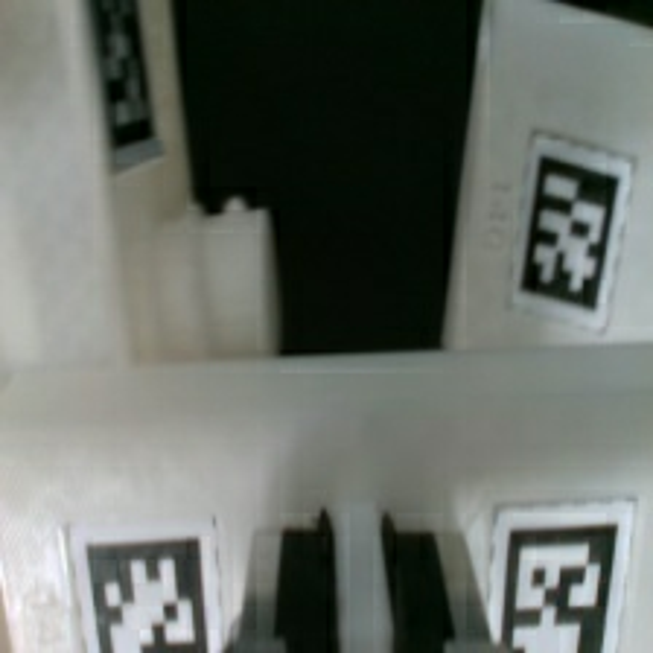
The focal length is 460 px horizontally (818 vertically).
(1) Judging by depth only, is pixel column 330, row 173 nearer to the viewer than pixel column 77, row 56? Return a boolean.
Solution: false
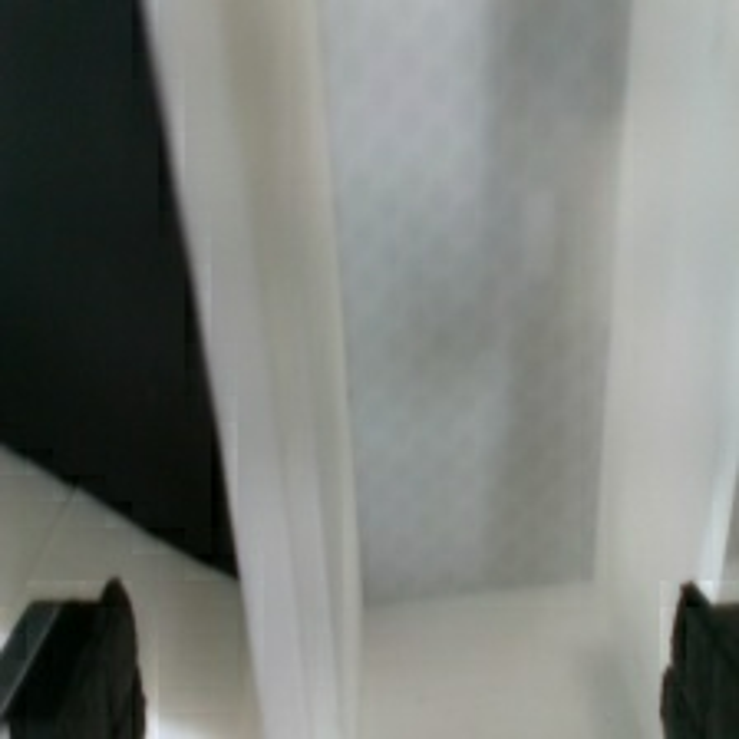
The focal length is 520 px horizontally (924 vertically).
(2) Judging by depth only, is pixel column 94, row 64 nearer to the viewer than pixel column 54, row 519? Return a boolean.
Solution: true
